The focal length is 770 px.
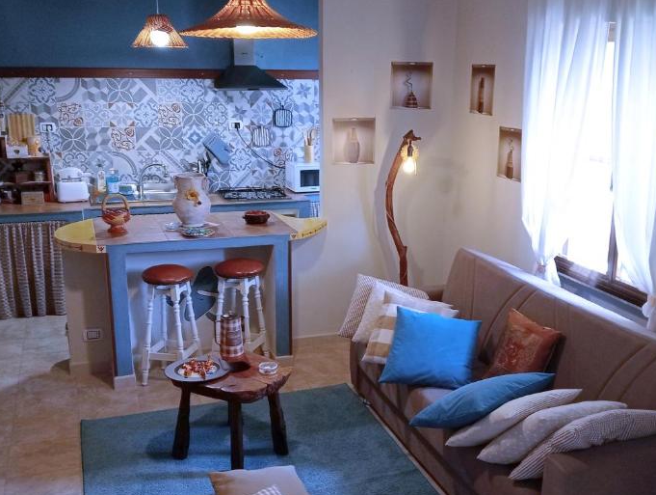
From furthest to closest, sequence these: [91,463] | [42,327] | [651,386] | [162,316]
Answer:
[42,327] → [162,316] → [91,463] → [651,386]

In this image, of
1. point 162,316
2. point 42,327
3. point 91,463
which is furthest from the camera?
point 42,327

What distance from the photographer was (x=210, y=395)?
3.77m

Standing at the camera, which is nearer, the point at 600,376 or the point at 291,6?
the point at 600,376

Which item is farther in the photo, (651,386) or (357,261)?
(357,261)

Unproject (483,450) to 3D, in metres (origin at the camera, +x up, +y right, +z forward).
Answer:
(-0.85, 0.65, 3.19)

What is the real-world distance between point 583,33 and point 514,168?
1138mm

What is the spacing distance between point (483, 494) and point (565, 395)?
0.55 m

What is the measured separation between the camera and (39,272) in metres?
6.46

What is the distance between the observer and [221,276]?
5.08 metres

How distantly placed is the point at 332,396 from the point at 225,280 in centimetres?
105

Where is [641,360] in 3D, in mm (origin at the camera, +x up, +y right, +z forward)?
(-478, 1329, 3207)

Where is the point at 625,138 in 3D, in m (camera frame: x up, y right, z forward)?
(0.52, 1.41, 3.62)

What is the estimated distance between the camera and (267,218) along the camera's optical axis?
17.8ft

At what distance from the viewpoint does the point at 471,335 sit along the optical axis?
4030 mm

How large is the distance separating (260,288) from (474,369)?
1.88 meters

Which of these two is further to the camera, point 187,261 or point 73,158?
point 73,158

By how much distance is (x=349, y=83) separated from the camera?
216 inches

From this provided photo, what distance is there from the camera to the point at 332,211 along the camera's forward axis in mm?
5676

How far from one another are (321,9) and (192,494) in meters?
3.33

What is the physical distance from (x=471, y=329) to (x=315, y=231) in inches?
66.5

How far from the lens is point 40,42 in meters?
6.79

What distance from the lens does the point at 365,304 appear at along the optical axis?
4.53m
